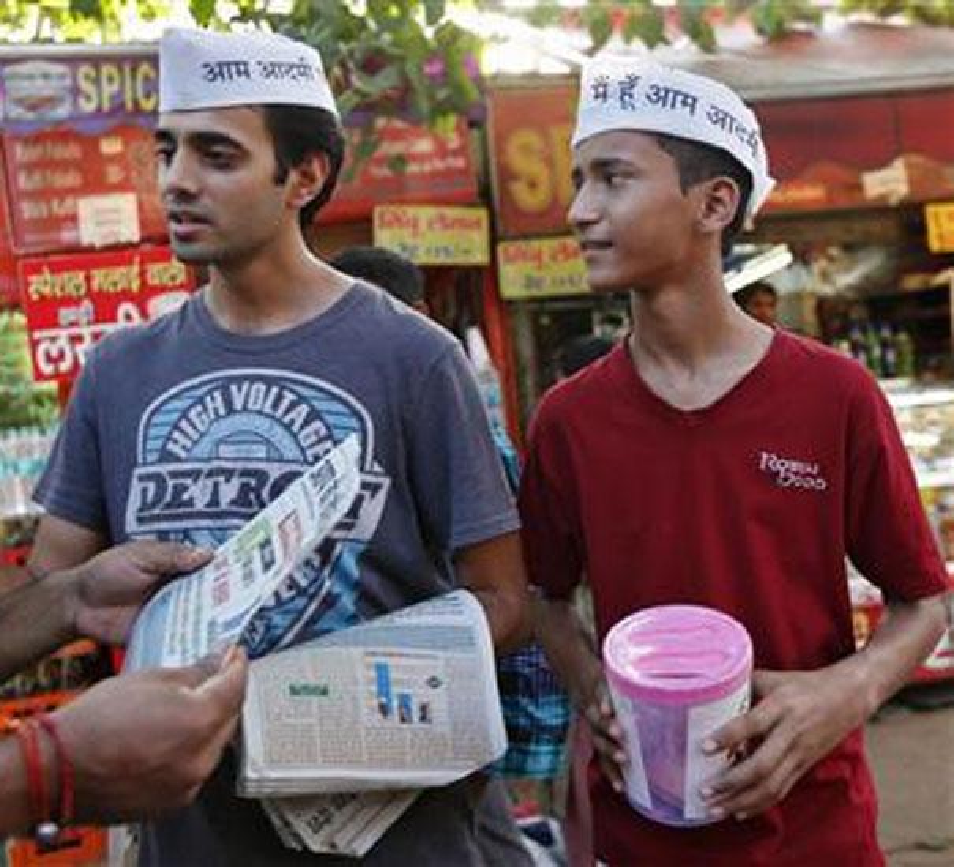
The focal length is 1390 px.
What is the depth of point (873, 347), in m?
7.410
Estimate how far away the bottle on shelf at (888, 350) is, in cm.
744.5
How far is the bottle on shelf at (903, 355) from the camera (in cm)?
745.3
